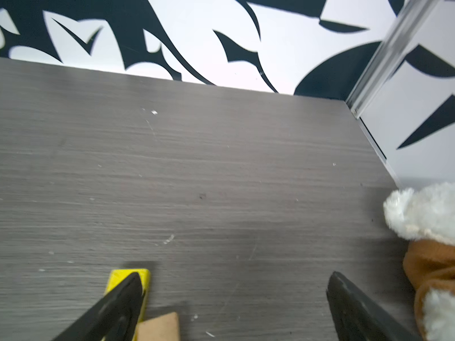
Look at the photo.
The side of the gripper that the tan block at (159, 326) is on is the left.
Measured at the fingertips, my distance to the white teddy bear at (454, 224) is 22.7 centimetres.
According to the wrist camera, the tan block at (159, 326) sits relative to the claw's center line at 8.0 centimetres down.
